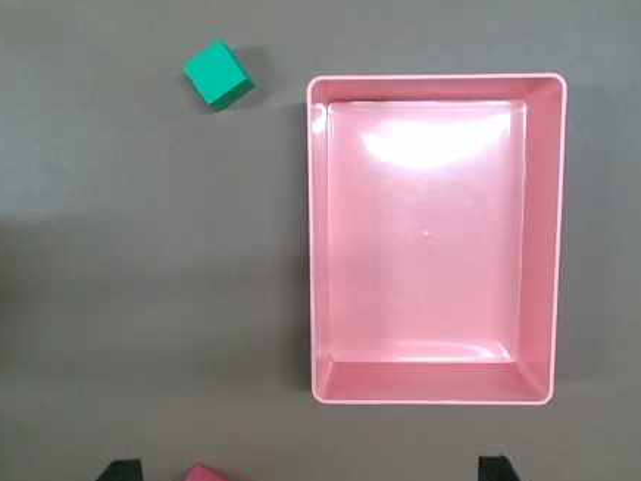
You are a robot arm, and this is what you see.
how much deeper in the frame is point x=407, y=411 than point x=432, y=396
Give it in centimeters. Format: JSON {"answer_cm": 9.3}
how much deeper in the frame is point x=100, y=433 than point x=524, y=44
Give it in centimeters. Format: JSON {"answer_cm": 10.8}
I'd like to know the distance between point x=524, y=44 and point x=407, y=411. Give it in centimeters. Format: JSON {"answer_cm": 43.7}
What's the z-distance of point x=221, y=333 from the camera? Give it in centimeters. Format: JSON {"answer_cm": 68.5}
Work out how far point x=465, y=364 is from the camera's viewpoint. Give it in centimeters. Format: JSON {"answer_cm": 65.4}
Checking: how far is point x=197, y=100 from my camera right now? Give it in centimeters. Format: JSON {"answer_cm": 65.5}
